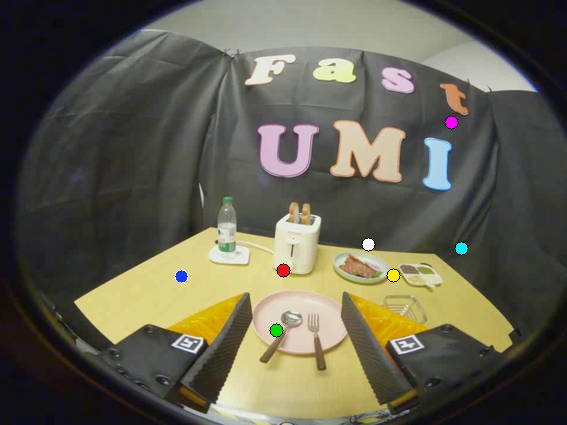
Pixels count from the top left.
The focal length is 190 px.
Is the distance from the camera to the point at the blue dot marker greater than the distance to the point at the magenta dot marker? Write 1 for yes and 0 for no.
0
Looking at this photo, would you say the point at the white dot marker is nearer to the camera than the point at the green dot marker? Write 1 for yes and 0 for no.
0
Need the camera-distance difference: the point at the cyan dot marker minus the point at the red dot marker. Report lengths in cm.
14.0 cm.
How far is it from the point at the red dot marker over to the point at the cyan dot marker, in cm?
95.9 cm.
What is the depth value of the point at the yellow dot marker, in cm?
54.7 cm.
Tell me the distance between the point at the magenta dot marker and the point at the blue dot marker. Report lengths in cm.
139.9 cm.
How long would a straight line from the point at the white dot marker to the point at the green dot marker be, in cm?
69.6 cm.
